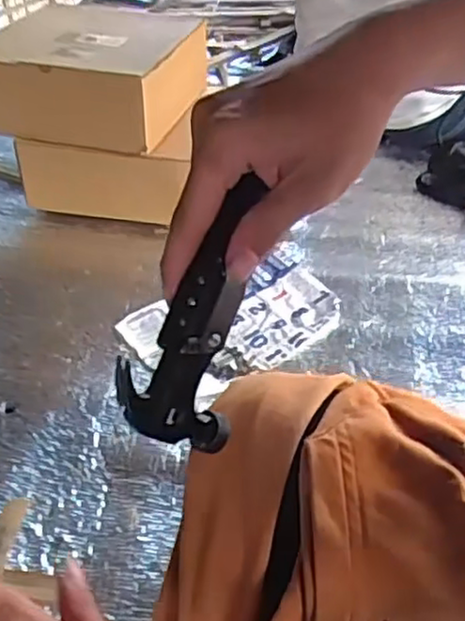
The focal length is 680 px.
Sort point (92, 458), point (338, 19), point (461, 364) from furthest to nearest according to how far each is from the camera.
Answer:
1. point (338, 19)
2. point (461, 364)
3. point (92, 458)

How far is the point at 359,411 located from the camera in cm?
45.6

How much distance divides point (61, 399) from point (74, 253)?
0.271 metres

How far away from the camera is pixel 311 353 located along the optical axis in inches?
30.45

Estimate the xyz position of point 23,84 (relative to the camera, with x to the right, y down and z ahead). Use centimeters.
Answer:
(-25.7, -27.9, 85.4)

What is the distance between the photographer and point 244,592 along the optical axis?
0.414m

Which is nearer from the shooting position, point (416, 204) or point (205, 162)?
point (205, 162)

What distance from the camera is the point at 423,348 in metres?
0.768

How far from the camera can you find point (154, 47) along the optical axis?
0.937 m

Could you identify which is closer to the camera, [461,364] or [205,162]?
[205,162]

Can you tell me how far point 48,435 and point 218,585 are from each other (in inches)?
11.33

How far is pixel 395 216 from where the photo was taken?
98.2 cm

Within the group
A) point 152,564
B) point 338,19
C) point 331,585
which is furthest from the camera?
point 338,19

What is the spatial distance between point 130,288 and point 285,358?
8.51 inches

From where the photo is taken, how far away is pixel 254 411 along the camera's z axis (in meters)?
0.475

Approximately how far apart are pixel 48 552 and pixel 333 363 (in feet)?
1.171

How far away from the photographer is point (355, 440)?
43.0 centimetres

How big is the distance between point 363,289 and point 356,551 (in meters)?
0.491

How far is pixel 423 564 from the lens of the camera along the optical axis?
14.57 inches

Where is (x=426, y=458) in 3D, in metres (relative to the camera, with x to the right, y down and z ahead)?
(0.118, 0.091, 0.415)

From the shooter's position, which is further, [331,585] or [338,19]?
[338,19]

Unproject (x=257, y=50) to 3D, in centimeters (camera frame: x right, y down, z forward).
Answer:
(5.1, -52.4, 137.9)

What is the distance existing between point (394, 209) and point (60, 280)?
48.3 cm
